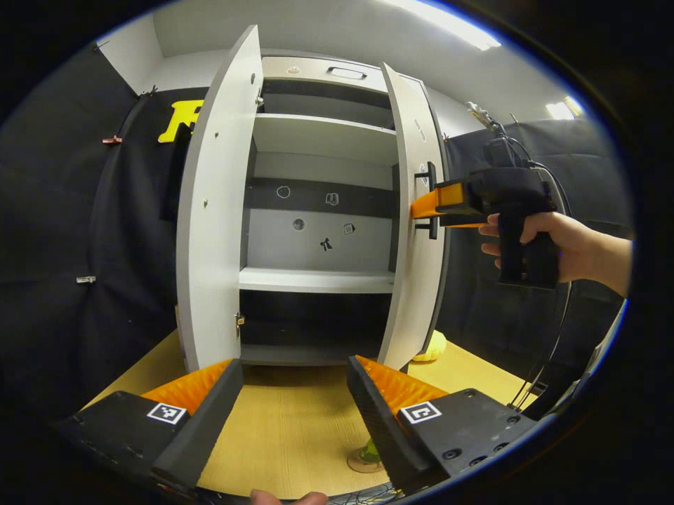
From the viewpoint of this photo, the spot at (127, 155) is 56.8 centimeters away.
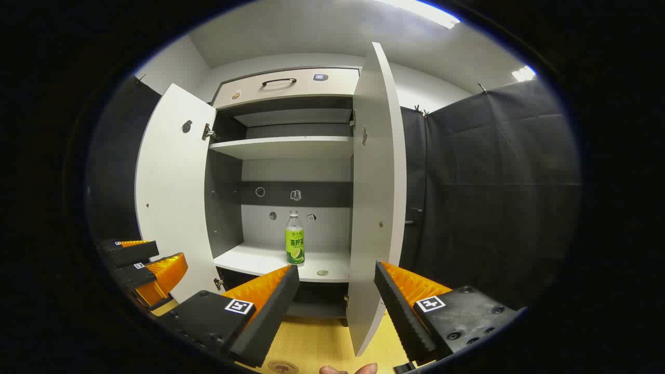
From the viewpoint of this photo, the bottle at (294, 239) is 51.4 centimeters away.
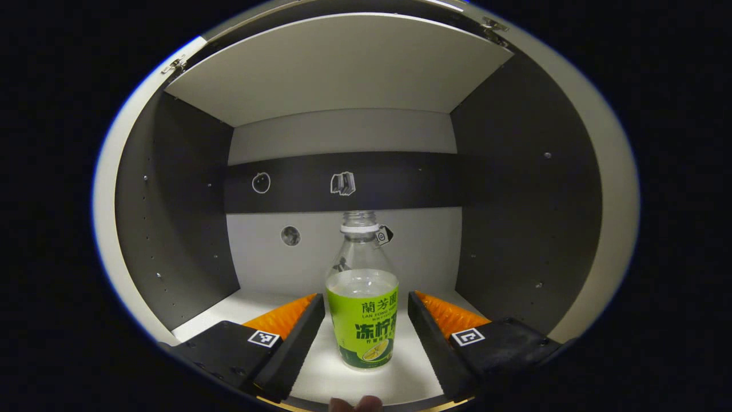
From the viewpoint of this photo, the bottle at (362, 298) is 11.9 centimeters away.
